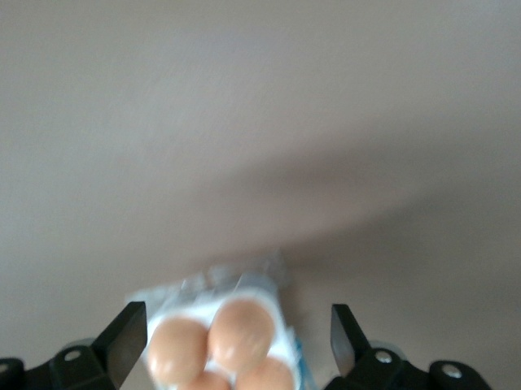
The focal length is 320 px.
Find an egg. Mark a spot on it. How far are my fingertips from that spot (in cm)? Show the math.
Where the fingertips would meet: at (241, 310), depth ≈ 16.4 cm
Egg: at (241, 332), depth ≈ 18.7 cm
Ahead = object depth - fingertip depth = 18.7 - 16.4 = 2.3 cm
Right of the fingertips ≈ -0.2 cm
Down from the fingertips ≈ 2.2 cm
Total distance = √(ahead² + right² + down²) = √(2.3² + (-0.2)² + 2.2²) = 3.2 cm
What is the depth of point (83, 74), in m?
0.222
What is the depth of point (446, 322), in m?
0.244
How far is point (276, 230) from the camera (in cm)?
23.7
